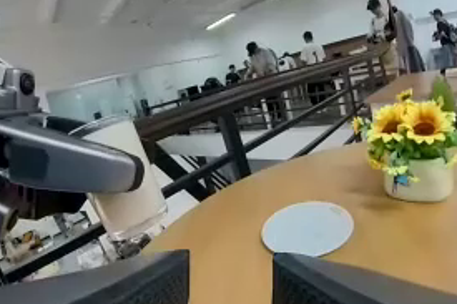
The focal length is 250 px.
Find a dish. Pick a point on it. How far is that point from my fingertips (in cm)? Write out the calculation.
Where the fingertips would meet: at (216, 254), depth ≈ 10.7 cm
Dish: at (309, 230), depth ≈ 39.3 cm
Ahead = object depth − fingertip depth = 39.3 − 10.7 = 28.6 cm
Right of the fingertips ≈ 13.6 cm
Down from the fingertips ≈ 10.3 cm
Distance = √(ahead² + right² + down²) = √(28.6² + 13.6² + 10.3²) = 33.3 cm
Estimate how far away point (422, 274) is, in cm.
24.0
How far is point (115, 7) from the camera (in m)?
5.14
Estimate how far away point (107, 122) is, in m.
0.16
